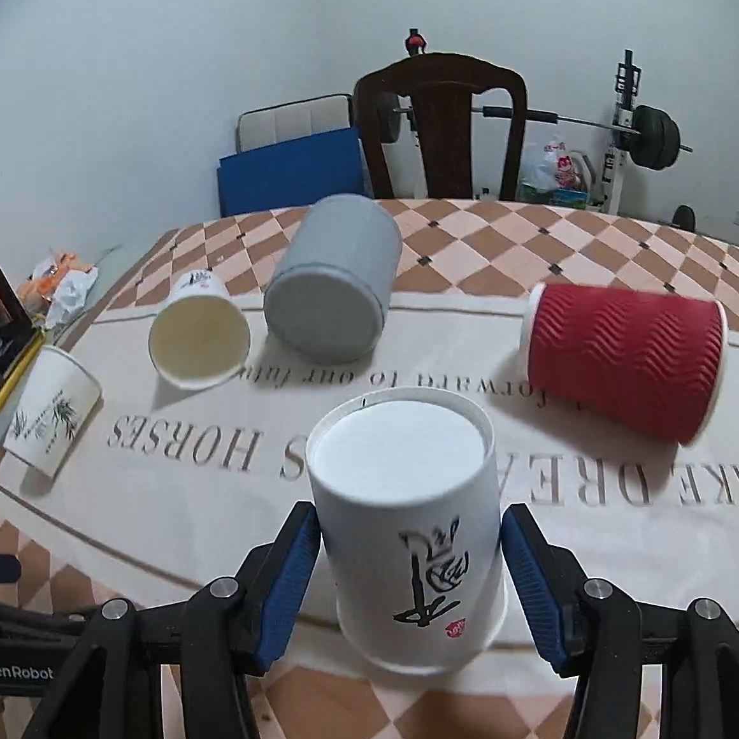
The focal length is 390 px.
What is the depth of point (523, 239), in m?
0.314
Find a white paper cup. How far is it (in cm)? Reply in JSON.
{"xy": [400, 465], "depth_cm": 9.8}
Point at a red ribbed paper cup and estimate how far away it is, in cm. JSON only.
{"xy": [641, 358], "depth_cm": 15.1}
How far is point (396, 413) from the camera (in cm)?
11.6
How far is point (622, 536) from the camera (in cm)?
14.9
